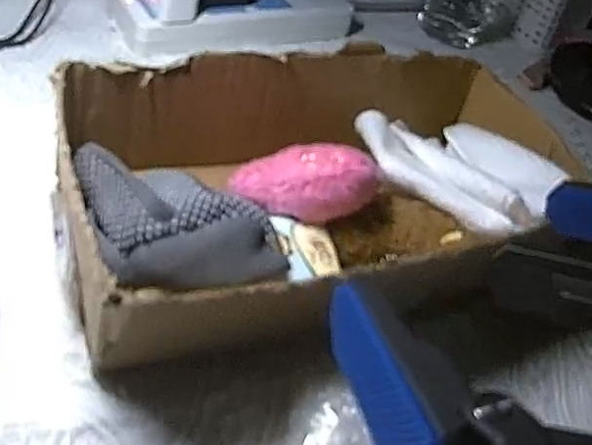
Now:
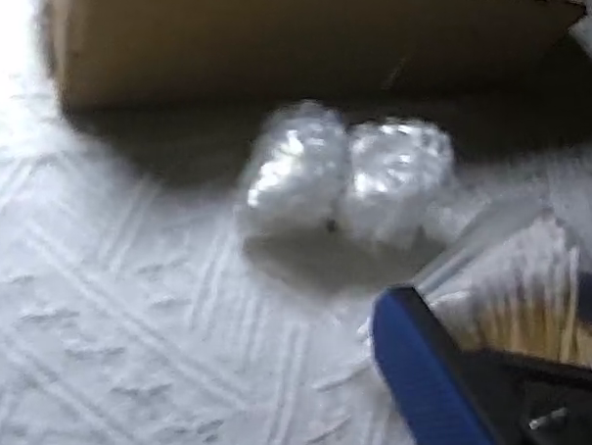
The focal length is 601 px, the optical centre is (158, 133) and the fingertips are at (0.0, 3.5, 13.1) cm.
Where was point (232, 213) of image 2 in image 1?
out of view
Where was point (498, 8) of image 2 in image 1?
[518, 242]
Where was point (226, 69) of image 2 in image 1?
[255, 333]
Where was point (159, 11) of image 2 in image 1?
[194, 313]
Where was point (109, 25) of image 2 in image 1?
[144, 326]
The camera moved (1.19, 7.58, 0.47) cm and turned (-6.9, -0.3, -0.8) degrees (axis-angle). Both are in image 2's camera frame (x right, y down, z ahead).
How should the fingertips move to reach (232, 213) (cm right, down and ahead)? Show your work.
Match in image 1: out of view, so can't triangulate
Depth by eye ≈ 20.9 cm
Right of the camera = (x - centre x) · depth / focal length = (232 - 158) · 20.9 / 601 = 2.6 cm
Down from the camera = (y - centre y) · depth / focal length = (213 - 133) · 20.9 / 601 = 2.8 cm
From the fingertips = (right, down, depth) - fingertips = (2.6, 2.8, 20.9) - (0.0, 3.5, 13.1) = (2.6, -0.7, 7.8) cm
Is that point where the fingertips would close? no
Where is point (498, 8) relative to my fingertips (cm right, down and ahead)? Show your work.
Match in image 1: (518, 242)
Lens distortion: too large to triangulate
Depth by eye ≈ 22.3 cm
Right of the camera ≈ 14.5 cm
Down from the camera ≈ -5.3 cm
From the fingertips = (right, down, depth) - fingertips = (14.5, -5.3, 22.3) - (0.0, 3.5, 13.1) = (14.5, -8.8, 9.2) cm
Is that point where the fingertips would close? no
